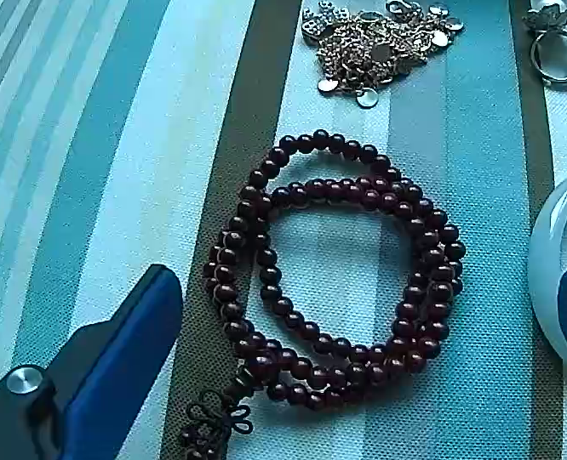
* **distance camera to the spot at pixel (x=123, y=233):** 6 inches
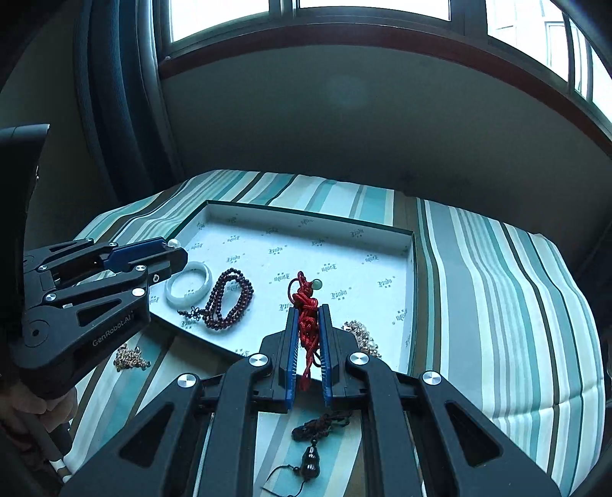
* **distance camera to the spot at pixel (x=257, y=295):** 11 inches
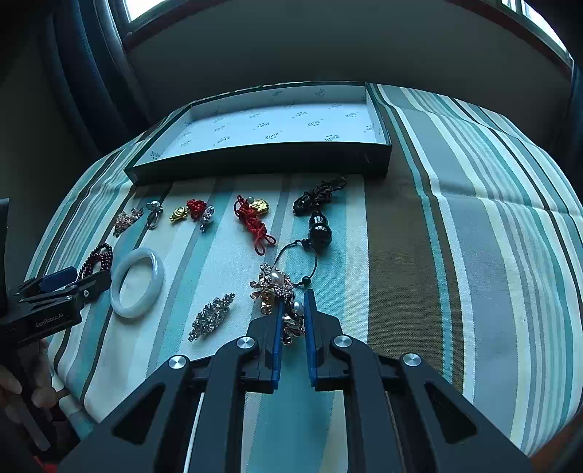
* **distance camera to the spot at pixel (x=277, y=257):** 6 inches
